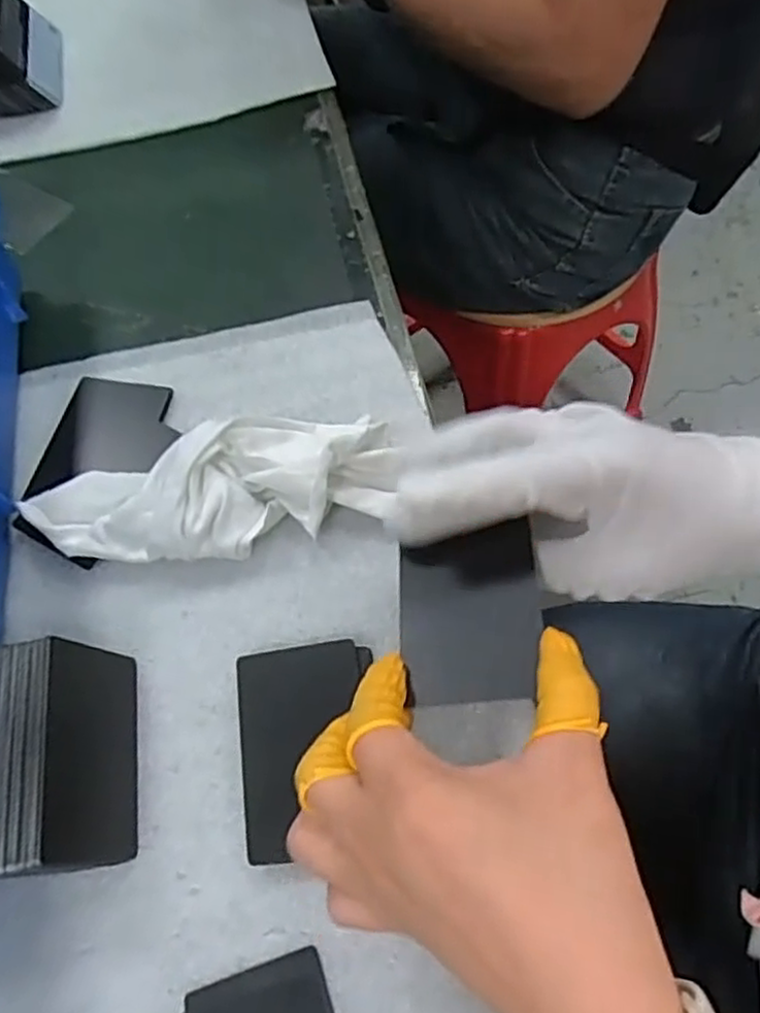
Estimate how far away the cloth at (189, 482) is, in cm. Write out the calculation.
Opposite edges: (17, 506), (390, 494)
True size ≈ 17.9 cm
Size in pixels = √((390 - 17)² + (506 - 494)²) = 373 px
Focal length ≈ 740 px
Distance from the camera = focal length · true size / size in pixels = 740 · 17.9 / 373 = 35.5 cm
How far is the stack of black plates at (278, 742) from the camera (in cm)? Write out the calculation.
Opposite edges: (273, 650), (285, 863)
True size ≈ 9.2 cm
Size in pixels = √((285 - 273)² + (863 - 650)²) = 213 px
Distance from the camera = focal length · true size / size in pixels = 740 · 9.2 / 213 = 32.0 cm
